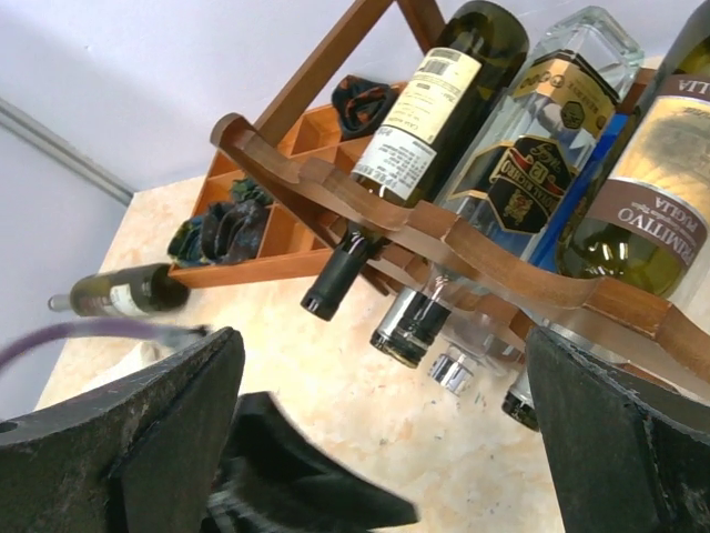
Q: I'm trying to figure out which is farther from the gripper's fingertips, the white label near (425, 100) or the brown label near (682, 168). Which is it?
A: The white label
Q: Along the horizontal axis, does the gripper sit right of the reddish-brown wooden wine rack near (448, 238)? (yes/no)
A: No
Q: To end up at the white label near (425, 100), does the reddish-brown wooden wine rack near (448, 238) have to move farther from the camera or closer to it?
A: Farther
